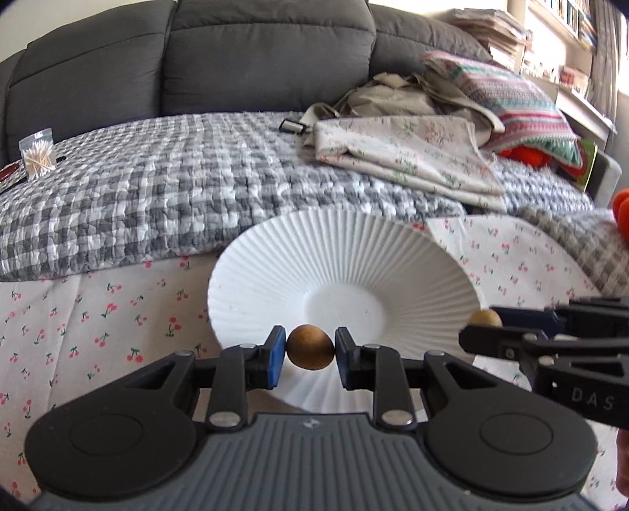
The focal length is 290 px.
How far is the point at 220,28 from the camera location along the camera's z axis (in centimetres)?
57.2

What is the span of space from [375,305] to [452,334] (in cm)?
7.6

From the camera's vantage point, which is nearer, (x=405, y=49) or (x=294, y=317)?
(x=294, y=317)

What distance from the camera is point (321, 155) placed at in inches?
13.80

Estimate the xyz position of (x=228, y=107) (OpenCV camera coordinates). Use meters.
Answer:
(-0.207, -0.396, 0.645)

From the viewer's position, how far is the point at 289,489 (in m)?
0.041

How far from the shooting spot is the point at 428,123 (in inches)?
18.52

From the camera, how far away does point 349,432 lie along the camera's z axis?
5.6cm

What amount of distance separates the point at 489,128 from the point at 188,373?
631 mm

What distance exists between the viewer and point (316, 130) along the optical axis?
440 mm

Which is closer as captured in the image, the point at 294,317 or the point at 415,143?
the point at 294,317

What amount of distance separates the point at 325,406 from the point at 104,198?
1.027ft

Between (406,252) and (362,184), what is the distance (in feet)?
0.393

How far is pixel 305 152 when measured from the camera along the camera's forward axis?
38.9 centimetres

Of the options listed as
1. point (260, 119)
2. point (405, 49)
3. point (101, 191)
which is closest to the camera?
point (101, 191)

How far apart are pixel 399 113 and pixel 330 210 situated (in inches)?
14.88

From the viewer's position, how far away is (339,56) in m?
0.641

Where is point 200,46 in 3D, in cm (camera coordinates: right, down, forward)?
(-29.2, -57.7, 57.6)

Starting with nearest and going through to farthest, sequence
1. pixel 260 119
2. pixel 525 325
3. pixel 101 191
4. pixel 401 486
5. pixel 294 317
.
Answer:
pixel 401 486, pixel 525 325, pixel 294 317, pixel 101 191, pixel 260 119

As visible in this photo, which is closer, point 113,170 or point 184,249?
point 184,249

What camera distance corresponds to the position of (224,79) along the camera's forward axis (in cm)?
60.9

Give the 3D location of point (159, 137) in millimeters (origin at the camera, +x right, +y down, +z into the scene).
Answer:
(-280, -234, 454)

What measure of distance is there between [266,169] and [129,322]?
23.3cm
